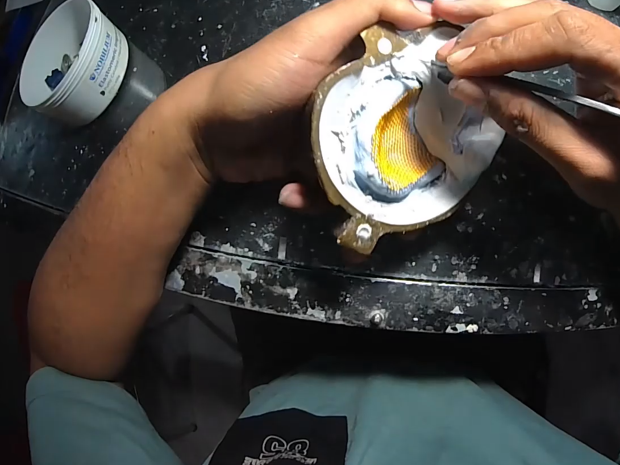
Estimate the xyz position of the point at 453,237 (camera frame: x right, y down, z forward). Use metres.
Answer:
(0.088, 0.004, 0.203)

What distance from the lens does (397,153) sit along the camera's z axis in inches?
6.21

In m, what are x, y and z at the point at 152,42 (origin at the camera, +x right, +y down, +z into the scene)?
(-0.143, -0.146, 0.241)

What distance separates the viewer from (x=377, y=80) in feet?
0.465

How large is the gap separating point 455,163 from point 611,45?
99mm

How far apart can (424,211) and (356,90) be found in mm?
69

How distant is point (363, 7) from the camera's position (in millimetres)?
120

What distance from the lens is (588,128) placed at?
9.8cm

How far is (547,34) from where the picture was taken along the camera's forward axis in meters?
0.082

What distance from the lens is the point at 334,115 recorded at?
13.5 cm

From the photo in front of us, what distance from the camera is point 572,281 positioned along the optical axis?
19.0 centimetres

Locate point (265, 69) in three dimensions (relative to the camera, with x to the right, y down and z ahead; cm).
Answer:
(-2.0, -6.2, 12.6)

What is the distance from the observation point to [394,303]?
211 mm

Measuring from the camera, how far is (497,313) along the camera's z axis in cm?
20.0

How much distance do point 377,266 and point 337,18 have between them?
0.144 metres

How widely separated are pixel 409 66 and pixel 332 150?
54 millimetres

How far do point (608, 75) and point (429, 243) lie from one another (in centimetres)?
14.5
